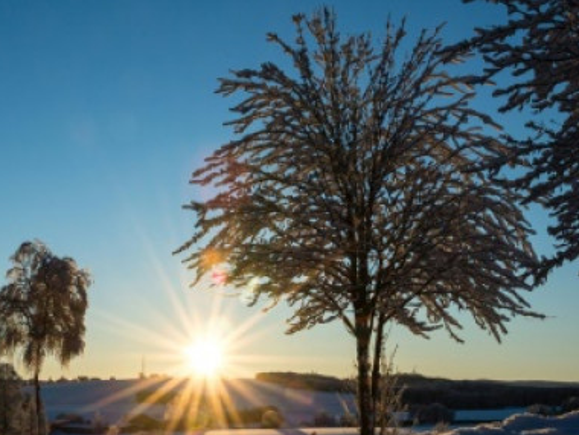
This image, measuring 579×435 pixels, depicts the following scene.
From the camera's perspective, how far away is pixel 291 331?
13.0 meters

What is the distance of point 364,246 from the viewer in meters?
12.6

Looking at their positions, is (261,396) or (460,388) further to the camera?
(261,396)

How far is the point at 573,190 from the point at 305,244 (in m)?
4.42

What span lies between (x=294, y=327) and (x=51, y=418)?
2908 cm

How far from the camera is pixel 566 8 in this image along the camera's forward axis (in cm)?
985

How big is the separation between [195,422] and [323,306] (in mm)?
24263

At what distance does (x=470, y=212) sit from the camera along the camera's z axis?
40.7ft

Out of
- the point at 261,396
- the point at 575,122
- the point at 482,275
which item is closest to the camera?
the point at 575,122

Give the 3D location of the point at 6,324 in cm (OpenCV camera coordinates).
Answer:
(-980, 370, 2666)

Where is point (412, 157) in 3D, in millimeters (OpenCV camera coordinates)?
(1952, -952, 13092)

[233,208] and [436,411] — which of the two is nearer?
[233,208]

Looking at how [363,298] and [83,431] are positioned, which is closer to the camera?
[363,298]

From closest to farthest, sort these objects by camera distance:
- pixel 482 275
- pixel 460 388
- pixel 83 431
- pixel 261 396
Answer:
1. pixel 482 275
2. pixel 83 431
3. pixel 460 388
4. pixel 261 396

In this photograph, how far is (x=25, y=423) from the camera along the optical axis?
23535mm

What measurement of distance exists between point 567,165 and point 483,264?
2805 millimetres

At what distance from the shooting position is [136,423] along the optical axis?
33475 mm

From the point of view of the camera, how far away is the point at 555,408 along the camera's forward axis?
2685 centimetres

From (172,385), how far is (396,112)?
47.0 meters

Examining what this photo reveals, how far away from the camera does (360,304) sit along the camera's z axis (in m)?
12.7

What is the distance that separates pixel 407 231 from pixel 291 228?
1.80m

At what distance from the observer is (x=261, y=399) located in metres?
49.0

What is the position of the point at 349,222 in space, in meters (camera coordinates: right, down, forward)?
(0.93, 0.08, 12.69)
